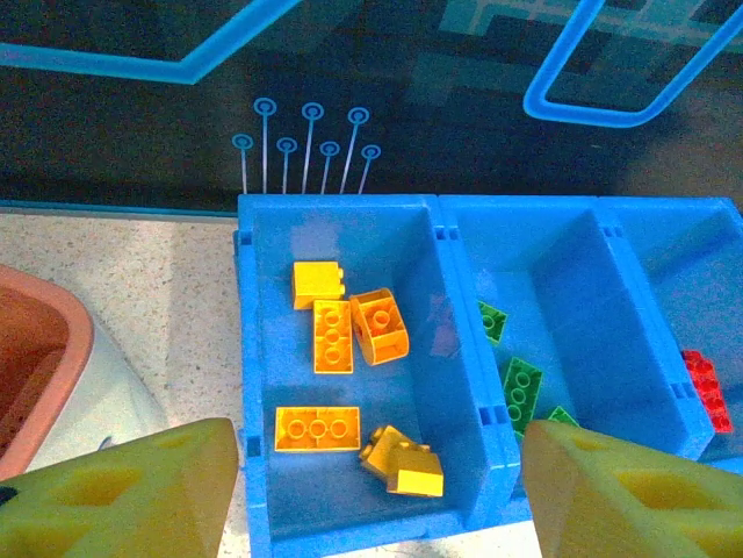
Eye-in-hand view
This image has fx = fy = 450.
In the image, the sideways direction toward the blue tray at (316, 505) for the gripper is left.
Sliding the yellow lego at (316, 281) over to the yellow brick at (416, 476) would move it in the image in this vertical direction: down.
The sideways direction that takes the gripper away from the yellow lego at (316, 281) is right.
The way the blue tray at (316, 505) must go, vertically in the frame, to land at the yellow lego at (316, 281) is up.
